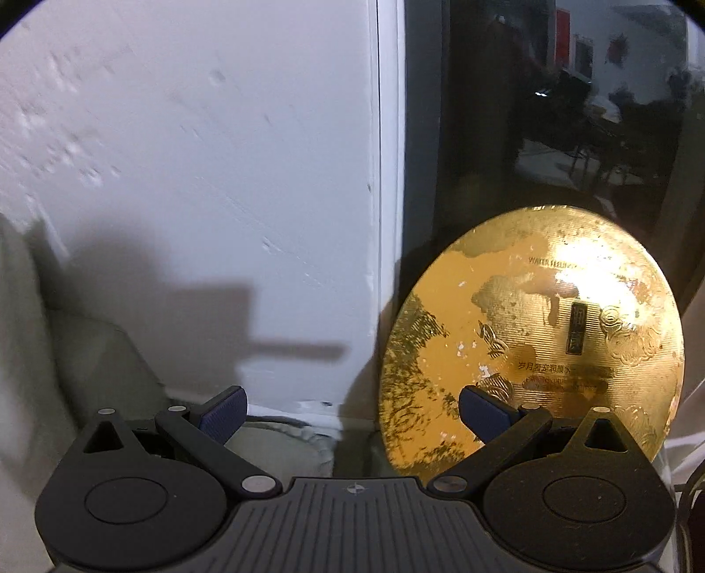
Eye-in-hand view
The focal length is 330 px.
Estimate how far the spot at pixel 189,198 lies from the round gold tin lid at 533,348 in the physical scene.
~32.5 cm

Which object lies further away from the lens, the spot at pixel 185,68 or the spot at pixel 439,38?
the spot at pixel 439,38

How far is it from the spot at pixel 395,312 over to the spot at pixel 480,416?
~18.9 cm

Between the round gold tin lid at 533,348 and the spot at pixel 480,416, which is further from where the shot was taken?
the round gold tin lid at 533,348

What distance is the spot at pixel 214,183 from the camera at?
~22.6 cm

